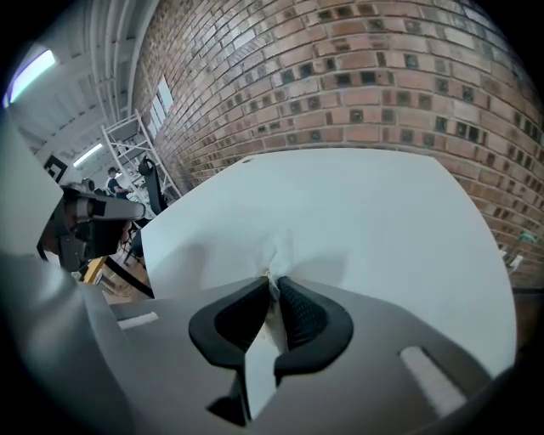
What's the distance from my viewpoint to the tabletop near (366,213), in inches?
It's about 6.4 in away.
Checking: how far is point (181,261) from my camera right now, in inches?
Point (181,261) sits about 7.2 in away.
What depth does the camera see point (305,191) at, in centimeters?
24.7 cm from the camera.
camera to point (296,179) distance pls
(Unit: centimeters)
That's 29.5 cm.
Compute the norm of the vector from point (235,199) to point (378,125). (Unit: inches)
That's roughly 19.2 in.
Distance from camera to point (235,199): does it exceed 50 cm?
Nope
